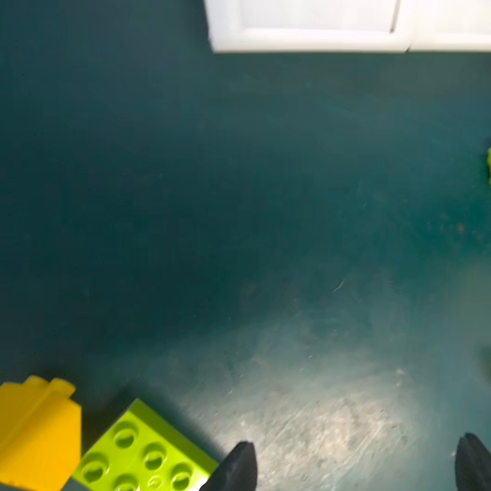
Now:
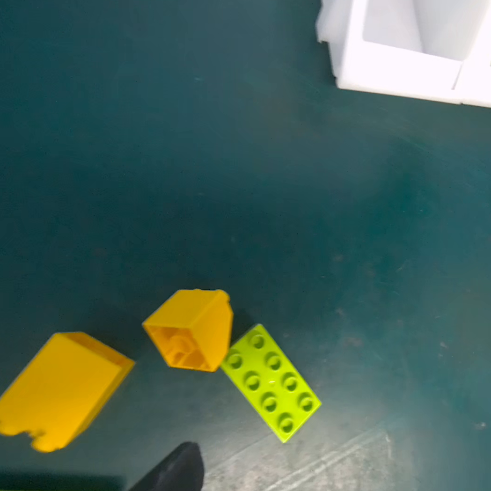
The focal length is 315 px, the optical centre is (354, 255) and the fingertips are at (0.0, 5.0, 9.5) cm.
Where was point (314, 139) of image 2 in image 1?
[196, 130]
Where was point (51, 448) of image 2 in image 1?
out of view
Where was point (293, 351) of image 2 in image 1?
[194, 421]
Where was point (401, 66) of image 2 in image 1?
[307, 5]
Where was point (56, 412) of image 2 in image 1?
out of view
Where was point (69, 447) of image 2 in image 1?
out of view
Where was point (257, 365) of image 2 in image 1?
[132, 465]
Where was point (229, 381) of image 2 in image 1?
out of view
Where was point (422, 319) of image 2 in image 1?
[372, 345]
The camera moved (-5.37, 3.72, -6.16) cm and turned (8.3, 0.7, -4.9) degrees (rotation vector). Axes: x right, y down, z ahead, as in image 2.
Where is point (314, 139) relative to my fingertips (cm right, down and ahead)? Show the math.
Same point in image 1: (196, 130)
Lens distortion: small
With the camera's turn undone = (196, 130) rotated by (-8.3, -0.7, 4.9) degrees = (208, 167)
Parallax in x = 208 - 314 = -106 px
Pixels from centre = 208 - 354 = -146 px
Depth = (focal length * move right - pixels from centre * move ahead) / parallax = (315 * (-5.37) - (-146) * (-6.16)) / (-106) = (-1691.55 - 899.36) / (-106) = -2590.91 / (-106) = 24.4 cm
Right of the camera: about -3.1 cm
Down from the camera: about -8.4 cm
From the fingertips = (right, down, depth) - fingertips = (-3.1, -8.4, 24.4) - (0.0, 5.0, 9.5) = (-3.1, -13.4, 14.9) cm
Is that point where the fingertips would close? no
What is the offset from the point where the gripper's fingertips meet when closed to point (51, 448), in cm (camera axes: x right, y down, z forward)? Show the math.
Same point in image 1: out of view, so can't triangulate
Depth by eye: about 14.0 cm
Right of the camera: about -13.6 cm
Down from the camera: about 8.1 cm
From the fingertips = (right, down, depth) - fingertips = (-13.6, 8.1, 14.0) - (0.0, 5.0, 9.5) = (-13.6, 3.1, 4.5) cm
Is that point where the fingertips would close? no
